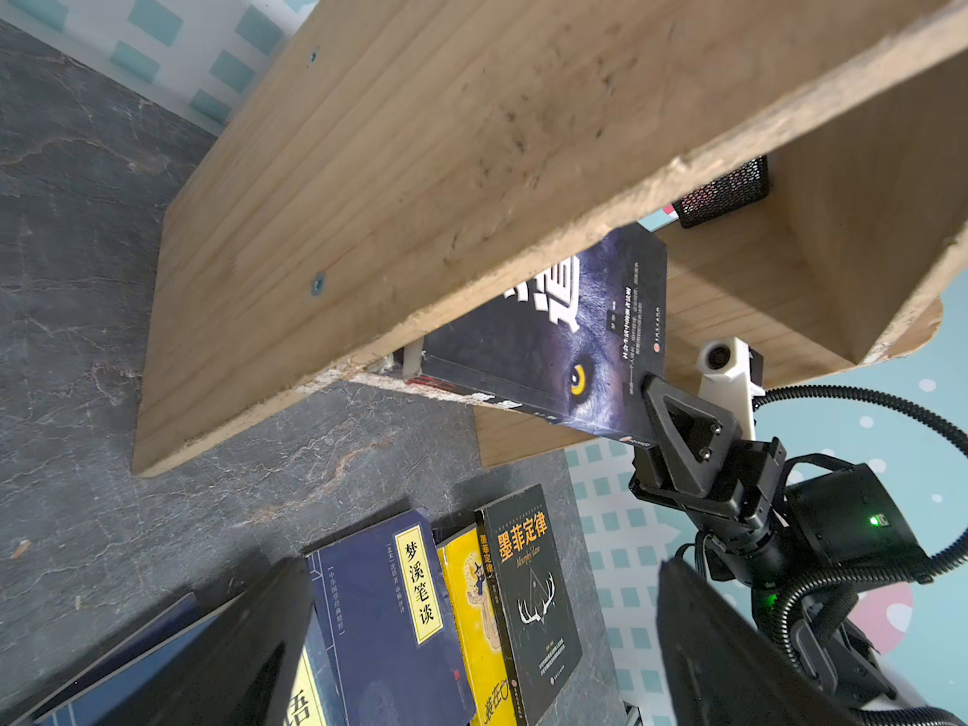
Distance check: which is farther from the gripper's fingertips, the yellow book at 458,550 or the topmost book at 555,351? The yellow book.
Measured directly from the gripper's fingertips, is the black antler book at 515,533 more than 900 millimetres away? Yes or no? No.
